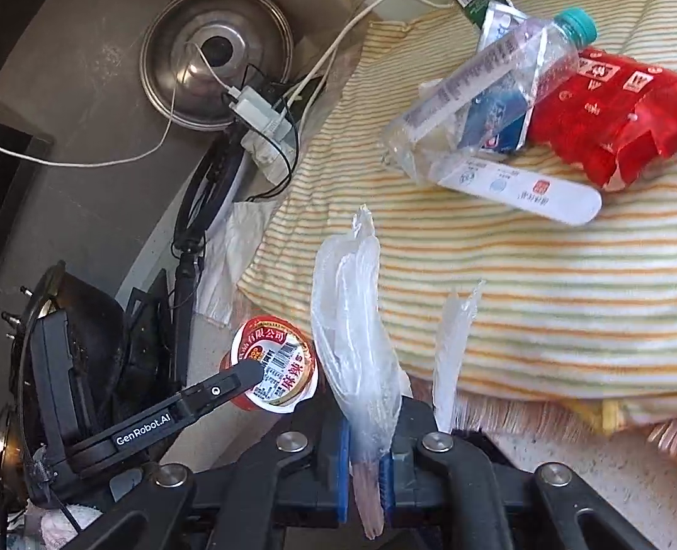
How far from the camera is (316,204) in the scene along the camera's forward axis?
16.18 inches

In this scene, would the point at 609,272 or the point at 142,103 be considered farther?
the point at 142,103

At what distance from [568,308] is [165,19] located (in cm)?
76.7

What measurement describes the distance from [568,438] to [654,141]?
0.168m

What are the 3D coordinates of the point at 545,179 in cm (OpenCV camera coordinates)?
(12.5, -5.7, 20.5)

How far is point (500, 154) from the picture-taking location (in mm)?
248

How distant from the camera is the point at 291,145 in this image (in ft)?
1.652

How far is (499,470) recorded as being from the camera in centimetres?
7.1

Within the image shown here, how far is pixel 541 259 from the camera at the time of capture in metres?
0.202

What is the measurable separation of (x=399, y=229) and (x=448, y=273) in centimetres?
7.1

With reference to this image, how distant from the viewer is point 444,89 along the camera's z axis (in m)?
0.250

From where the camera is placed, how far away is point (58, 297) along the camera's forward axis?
46.0 cm

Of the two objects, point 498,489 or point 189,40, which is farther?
point 189,40

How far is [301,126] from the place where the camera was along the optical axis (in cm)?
54.3

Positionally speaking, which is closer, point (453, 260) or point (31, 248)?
point (453, 260)

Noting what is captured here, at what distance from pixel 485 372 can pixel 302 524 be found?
0.171 m

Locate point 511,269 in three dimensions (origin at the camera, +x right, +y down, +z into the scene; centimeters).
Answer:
(10.3, -0.3, 21.4)

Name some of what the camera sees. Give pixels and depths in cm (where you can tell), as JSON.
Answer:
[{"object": "striped cloth", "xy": [635, 280], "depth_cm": 15.5}, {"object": "crumpled clear plastic bag", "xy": [352, 331]}]
